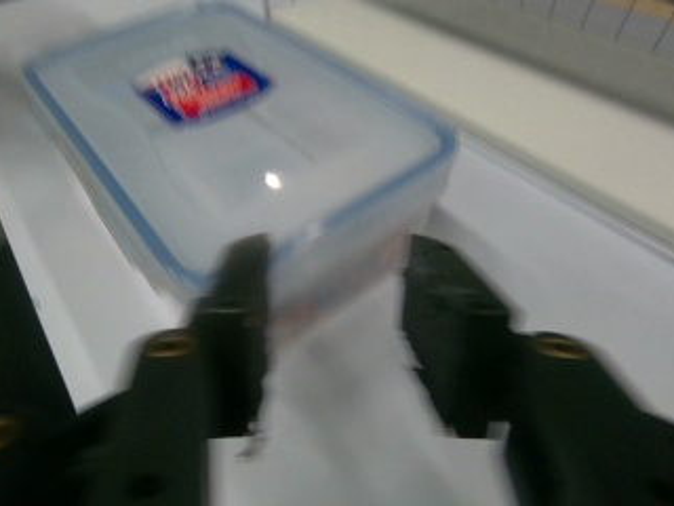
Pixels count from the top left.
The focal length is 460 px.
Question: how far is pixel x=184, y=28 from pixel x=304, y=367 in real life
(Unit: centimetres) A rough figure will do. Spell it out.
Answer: nineteen centimetres

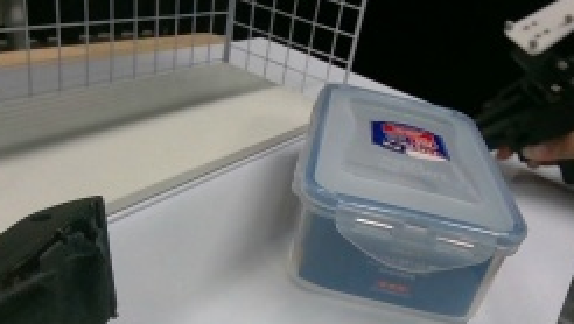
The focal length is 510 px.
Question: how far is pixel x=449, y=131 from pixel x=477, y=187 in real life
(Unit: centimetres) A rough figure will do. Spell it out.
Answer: eight centimetres

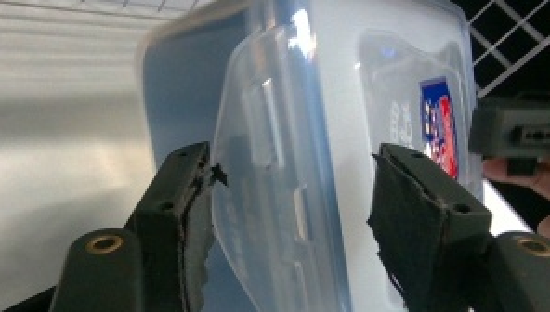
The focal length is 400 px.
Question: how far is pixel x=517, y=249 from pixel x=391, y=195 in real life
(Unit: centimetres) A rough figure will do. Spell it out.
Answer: three centimetres

